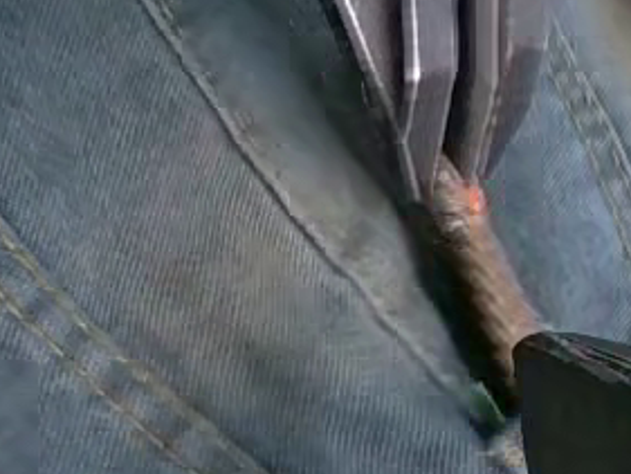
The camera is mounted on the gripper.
- Tell me how far into the scene the spot at pixel 257,84 sits, measured from the camera.
- The spot at pixel 257,84 lies at roughly 6.3 inches from the camera.
- Which has more distance from the camera: the spot at pixel 308,180 or the spot at pixel 567,371?
- Of the spot at pixel 567,371 and the spot at pixel 308,180, the one with the larger depth is the spot at pixel 308,180.
- Let me know the depth of the spot at pixel 331,261.
- The spot at pixel 331,261 is at a depth of 6.0 inches.
- I need to know if the spot at pixel 371,472 is closer than 3 inches to the camera.
- No.
- What's the spatial distance between the spot at pixel 331,261 and the spot at pixel 48,151?
- The spot at pixel 331,261 and the spot at pixel 48,151 sit about 2.0 inches from each other.
